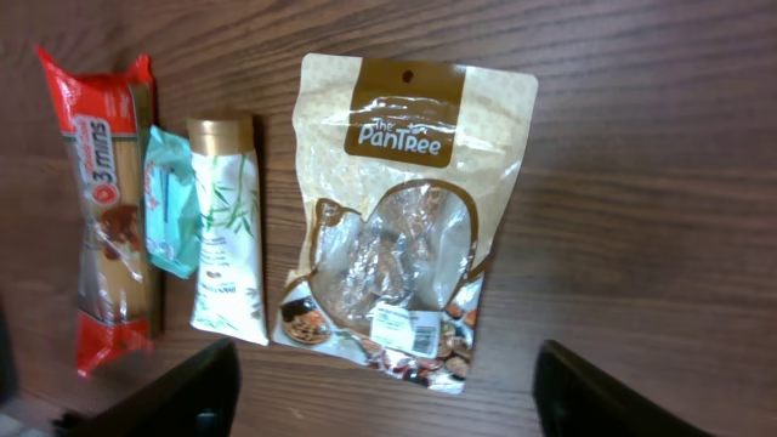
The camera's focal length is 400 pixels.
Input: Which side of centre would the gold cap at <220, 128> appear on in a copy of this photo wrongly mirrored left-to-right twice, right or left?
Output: left
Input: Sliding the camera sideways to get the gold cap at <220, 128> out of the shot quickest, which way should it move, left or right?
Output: right
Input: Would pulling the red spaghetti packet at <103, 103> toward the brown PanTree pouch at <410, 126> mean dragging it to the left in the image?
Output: no
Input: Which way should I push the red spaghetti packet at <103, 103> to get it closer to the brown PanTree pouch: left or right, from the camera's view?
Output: right
